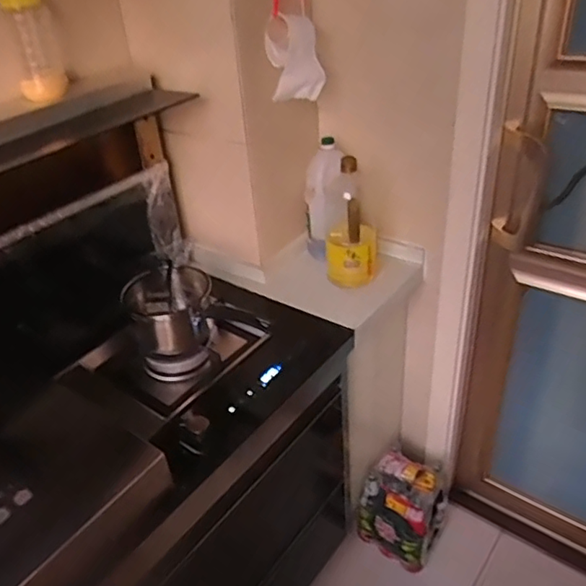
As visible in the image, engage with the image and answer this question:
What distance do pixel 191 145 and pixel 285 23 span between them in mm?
338

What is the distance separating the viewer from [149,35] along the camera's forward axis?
116.1 cm

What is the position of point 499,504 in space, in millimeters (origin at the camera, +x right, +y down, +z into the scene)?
(586, 603, 1668)

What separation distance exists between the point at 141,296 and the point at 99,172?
32.4 cm

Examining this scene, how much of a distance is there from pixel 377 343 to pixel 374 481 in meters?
0.356

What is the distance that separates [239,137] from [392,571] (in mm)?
1260

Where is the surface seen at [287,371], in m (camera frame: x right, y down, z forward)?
(-0.012, 0.153, 1.106)

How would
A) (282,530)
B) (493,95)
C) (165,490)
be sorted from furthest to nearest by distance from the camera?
(282,530) > (493,95) > (165,490)

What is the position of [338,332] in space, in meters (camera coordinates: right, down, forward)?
(0.091, 0.080, 1.162)

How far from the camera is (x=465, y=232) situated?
1259 mm

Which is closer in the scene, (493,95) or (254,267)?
(493,95)

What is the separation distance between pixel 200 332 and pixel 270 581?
0.893 m

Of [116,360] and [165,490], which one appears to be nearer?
[165,490]

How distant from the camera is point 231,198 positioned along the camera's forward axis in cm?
130.4

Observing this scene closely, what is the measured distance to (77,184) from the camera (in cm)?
119.7

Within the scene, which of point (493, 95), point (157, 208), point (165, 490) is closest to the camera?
point (165, 490)

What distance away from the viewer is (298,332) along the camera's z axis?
3.708 feet

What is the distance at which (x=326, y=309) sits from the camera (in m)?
1.449

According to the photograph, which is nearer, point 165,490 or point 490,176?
point 165,490

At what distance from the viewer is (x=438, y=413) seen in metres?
1.565

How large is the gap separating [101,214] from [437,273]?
76.8cm

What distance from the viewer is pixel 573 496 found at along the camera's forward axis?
68.75 inches

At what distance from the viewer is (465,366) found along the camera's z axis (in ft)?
4.889
